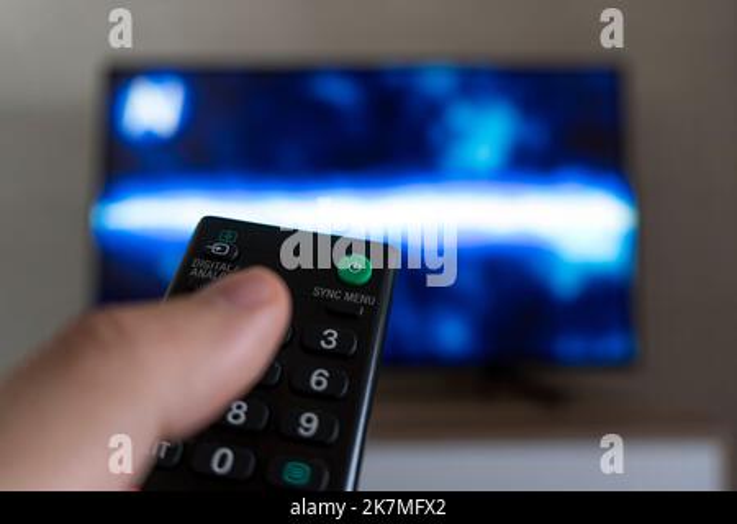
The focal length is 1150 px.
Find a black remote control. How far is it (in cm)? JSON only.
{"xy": [302, 370], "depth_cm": 26.0}
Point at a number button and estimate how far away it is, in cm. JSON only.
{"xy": [223, 460], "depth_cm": 25.0}
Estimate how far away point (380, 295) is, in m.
0.268
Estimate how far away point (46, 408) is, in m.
0.194
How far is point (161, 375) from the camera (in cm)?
20.2
